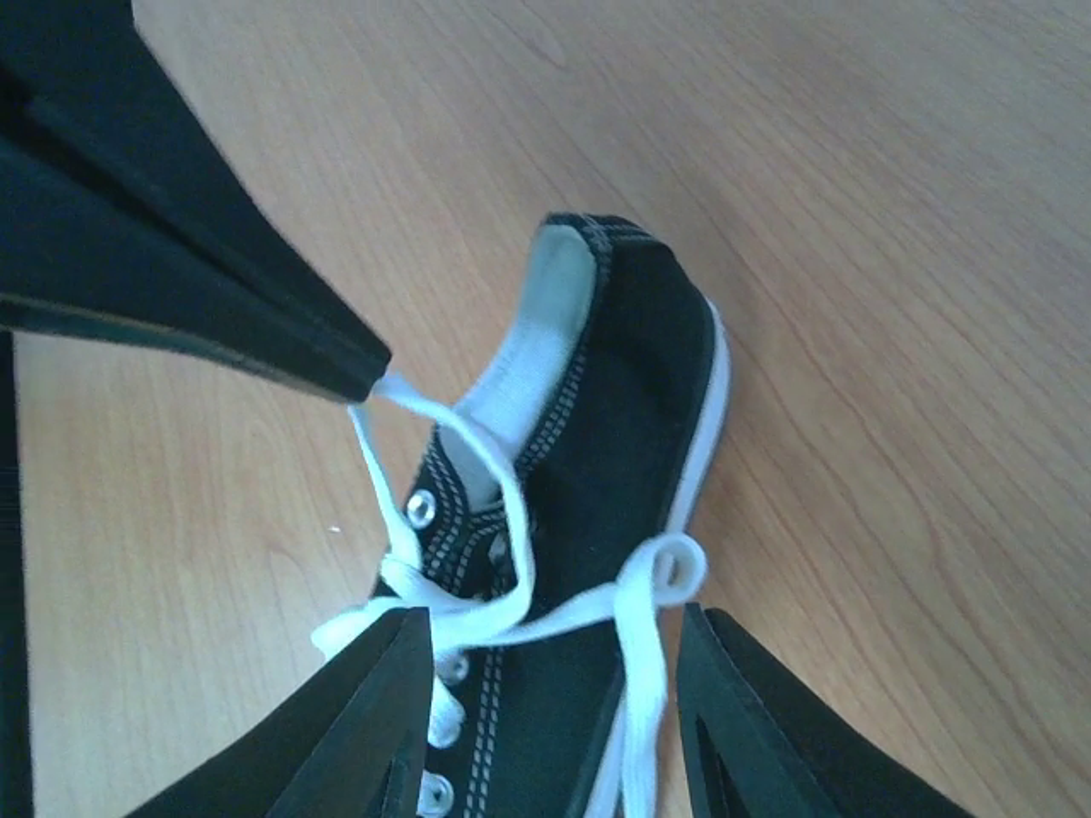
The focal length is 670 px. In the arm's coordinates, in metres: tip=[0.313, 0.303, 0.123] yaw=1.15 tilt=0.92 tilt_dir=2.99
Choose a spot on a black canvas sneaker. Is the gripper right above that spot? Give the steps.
Black canvas sneaker: at (554, 455)
Spot straight below the gripper: (661, 672)
Gap right in the picture ≈ -0.027 m
Gap up in the picture ≈ 0.059 m
Picture right, in the arm's axes = (cos(yaw), sin(yaw)) = (cos(1.15), sin(1.15)) = (0.408, 0.913)
Picture up, in the arm's axes = (-sin(yaw), cos(yaw)) = (-0.913, 0.408)
Move = gap right · picture right + gap up · picture up = -0.027 · (0.408, 0.913) + 0.059 · (-0.913, 0.408) = (-0.065, -0.001) m
Goal = tip + move = (0.313, 0.303) + (-0.065, -0.001) = (0.248, 0.302) m
Length of the move = √((-0.065)² + (-0.001)²) = 0.065 m
Lined up (within 0.02 m)? 0.065 ≥ 0.02, so no
